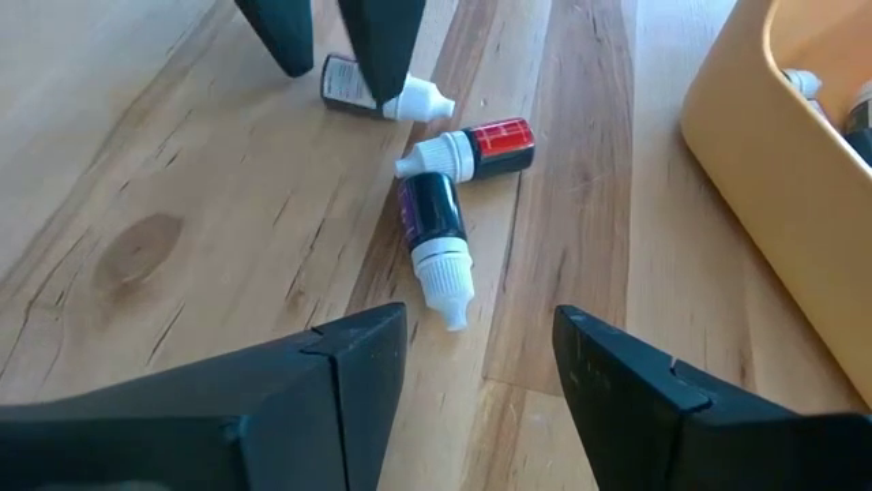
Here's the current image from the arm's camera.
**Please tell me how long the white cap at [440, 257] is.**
It's 28 millimeters long.

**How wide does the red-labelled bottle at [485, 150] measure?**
I'd put it at 17 millimeters.

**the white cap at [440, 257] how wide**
Around 14 millimeters across.

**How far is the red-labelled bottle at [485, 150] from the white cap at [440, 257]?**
I'd say 44 millimeters.

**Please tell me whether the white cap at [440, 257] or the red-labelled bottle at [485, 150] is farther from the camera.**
The red-labelled bottle is farther.

